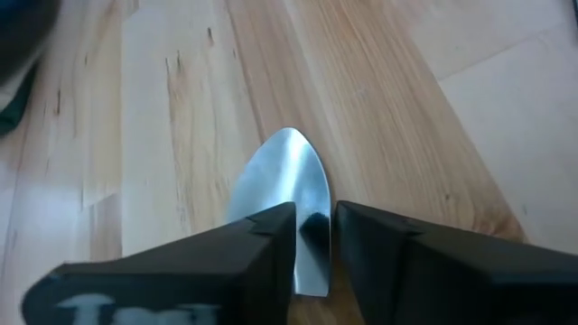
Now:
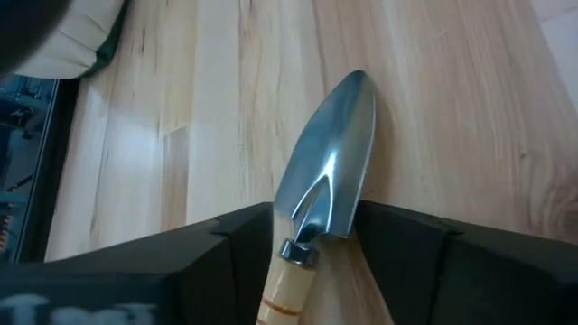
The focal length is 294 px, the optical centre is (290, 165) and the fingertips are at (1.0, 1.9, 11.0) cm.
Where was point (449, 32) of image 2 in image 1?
[368, 88]
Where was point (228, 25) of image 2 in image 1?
[156, 86]
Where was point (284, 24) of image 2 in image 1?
[215, 84]
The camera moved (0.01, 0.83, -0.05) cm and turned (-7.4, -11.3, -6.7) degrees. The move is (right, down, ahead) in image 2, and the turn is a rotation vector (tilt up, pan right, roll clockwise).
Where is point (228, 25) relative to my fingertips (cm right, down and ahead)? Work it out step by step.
Same point in image 1: (156, 86)
Lens distortion: small
With the camera's turn undone = (156, 86) rotated by (7.4, 11.3, 6.7) degrees = (228, 38)
Parallax in y = 38 - 25 = 13 px
Pixels from centre = 38 - 165 = -127 px
Depth = (focal length * move down - pixels from centre * move ahead) / parallax = (294 * 0.83 - (-127) * (-0.05)) / 13 = (244.02 - 6.35) / 13 = 237.67 / 13 = 18.3 cm
Right of the camera = (x - centre x) * depth / focal length = (228 - 290) * 18.3 / 294 = -3.9 cm
Down from the camera = (y - centre y) * depth / focal length = (25 - 165) * 18.3 / 294 = -8.7 cm
Offset = (right, down, depth) - fingertips = (-3.9, -8.7, 18.3) - (1.0, 1.9, 11.0) = (-4.9, -10.6, 7.3) cm
Between the fingers? no
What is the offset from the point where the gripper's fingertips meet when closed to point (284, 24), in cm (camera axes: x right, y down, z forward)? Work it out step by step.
Same point in image 1: (215, 84)
Lens distortion: small
With the camera's turn undone = (215, 84) rotated by (7.4, 11.3, 6.7) degrees = (285, 39)
Parallax in y = 39 - 24 = 15 px
Pixels from centre = 39 - 165 = -126 px
Depth = (focal length * move down - pixels from centre * move ahead) / parallax = (294 * 0.83 - (-126) * (-0.05)) / 15 = (244.02 - 6.3) / 15 = 237.72 / 15 = 15.8 cm
Right of the camera = (x - centre x) * depth / focal length = (284 - 290) * 15.8 / 294 = -0.3 cm
Down from the camera = (y - centre y) * depth / focal length = (24 - 165) * 15.8 / 294 = -7.6 cm
Offset = (right, down, depth) - fingertips = (-0.3, -7.6, 15.8) - (1.0, 1.9, 11.0) = (-1.3, -9.5, 4.8) cm
Between the fingers? no
